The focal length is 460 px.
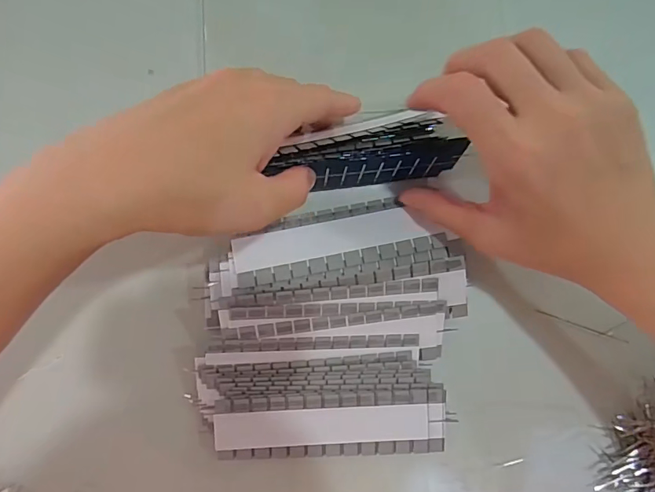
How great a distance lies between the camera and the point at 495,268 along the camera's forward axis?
0.287m

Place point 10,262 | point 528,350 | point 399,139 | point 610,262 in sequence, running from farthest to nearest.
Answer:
1. point 528,350
2. point 399,139
3. point 610,262
4. point 10,262

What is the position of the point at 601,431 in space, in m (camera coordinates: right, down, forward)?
(0.171, 0.115, 0.285)

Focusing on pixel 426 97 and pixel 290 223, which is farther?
pixel 290 223

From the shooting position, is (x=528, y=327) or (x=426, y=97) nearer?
(x=426, y=97)

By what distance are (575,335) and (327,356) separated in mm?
159

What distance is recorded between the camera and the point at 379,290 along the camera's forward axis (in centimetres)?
26.2

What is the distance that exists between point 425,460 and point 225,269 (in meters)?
0.166

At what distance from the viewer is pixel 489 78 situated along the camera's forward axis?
0.212m

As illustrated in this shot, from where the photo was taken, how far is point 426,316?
0.884 feet

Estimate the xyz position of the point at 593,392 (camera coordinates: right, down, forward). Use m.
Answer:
(0.167, 0.092, 0.287)

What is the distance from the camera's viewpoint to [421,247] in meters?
0.271

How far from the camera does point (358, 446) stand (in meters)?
0.273

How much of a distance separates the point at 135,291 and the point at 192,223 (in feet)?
0.405

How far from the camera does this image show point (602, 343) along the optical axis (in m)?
0.290

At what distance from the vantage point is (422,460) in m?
0.275

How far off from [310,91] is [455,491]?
24.8 centimetres

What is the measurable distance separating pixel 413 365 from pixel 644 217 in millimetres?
142

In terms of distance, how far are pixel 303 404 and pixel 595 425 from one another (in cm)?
18.4

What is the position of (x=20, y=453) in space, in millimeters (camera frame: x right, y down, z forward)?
(-181, 122, 269)

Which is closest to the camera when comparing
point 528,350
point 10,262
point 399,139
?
point 10,262

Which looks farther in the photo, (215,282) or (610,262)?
(215,282)

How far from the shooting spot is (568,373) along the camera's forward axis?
288 mm
